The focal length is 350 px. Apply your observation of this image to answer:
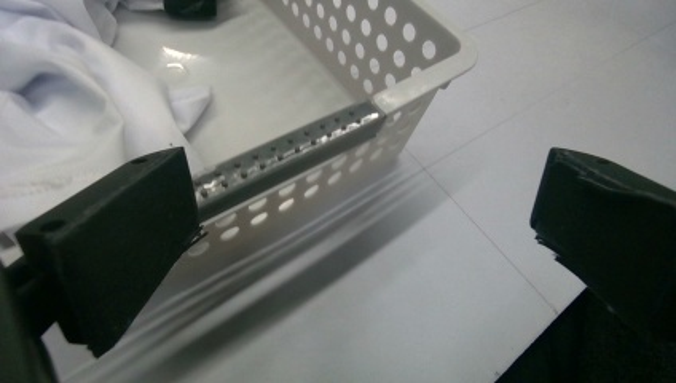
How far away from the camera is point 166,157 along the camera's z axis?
0.244 ft

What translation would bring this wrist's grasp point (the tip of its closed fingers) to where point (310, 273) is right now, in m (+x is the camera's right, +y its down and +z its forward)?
(-0.019, 0.046, 0.068)

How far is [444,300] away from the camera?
17.7 centimetres

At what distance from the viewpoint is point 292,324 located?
6.36 inches

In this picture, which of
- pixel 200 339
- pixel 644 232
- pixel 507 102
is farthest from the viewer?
pixel 507 102

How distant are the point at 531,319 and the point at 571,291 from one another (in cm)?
3.3

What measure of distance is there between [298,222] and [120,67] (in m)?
0.124

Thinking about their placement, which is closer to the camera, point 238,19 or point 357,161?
point 357,161

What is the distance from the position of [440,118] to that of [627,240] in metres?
0.191

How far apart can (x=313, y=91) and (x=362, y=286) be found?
137 mm

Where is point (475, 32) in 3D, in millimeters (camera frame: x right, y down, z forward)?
(123, -141, 306)

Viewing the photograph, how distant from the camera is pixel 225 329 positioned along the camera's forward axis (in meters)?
0.157

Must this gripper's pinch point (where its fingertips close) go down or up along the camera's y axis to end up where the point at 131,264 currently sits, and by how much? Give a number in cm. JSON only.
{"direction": "down", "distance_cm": 1.8}

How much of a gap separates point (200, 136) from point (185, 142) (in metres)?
0.047

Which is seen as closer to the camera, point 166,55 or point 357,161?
point 357,161

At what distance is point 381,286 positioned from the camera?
0.177 metres

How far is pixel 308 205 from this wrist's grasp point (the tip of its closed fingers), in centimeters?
8.1

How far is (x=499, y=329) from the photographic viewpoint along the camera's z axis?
173 mm

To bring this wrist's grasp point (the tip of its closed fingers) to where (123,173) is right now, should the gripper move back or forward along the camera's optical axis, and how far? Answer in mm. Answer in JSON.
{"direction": "back", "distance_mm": 37}

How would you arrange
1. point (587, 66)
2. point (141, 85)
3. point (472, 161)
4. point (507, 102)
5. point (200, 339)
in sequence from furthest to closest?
point (587, 66), point (507, 102), point (472, 161), point (141, 85), point (200, 339)

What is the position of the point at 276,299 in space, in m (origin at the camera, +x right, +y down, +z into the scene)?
(-0.030, 0.052, 0.167)

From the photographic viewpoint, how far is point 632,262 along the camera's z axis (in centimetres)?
6.6

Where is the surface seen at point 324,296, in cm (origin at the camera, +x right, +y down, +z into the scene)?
(-0.7, 5.1, 17.1)

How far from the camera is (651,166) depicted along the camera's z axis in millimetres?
248

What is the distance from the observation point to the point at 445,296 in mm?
178

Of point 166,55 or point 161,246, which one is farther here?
point 166,55

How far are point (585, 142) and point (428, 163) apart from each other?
0.129 metres
